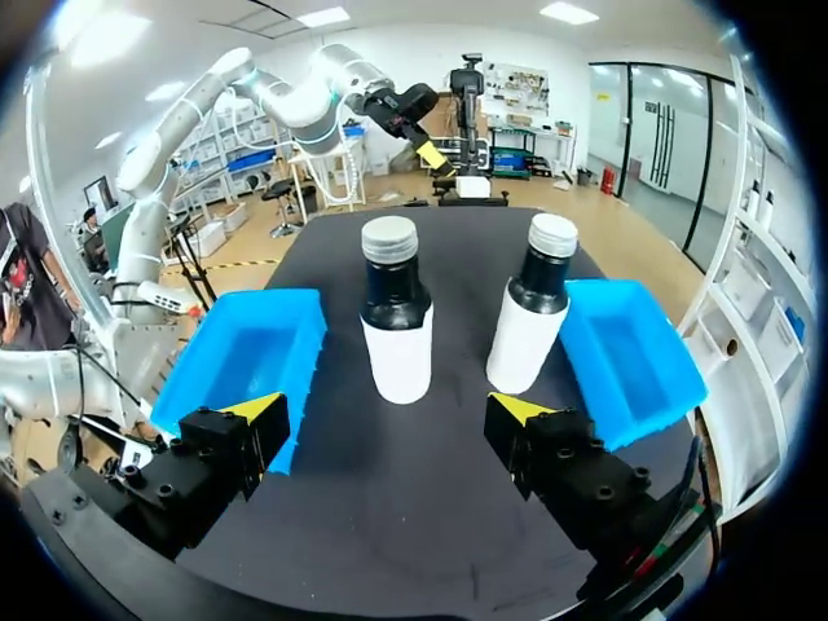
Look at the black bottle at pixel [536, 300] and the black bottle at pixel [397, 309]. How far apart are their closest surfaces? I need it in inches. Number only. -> 2.6
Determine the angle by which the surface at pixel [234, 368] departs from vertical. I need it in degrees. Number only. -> 87
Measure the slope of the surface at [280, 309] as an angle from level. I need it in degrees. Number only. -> 83
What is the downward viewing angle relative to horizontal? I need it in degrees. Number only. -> 43
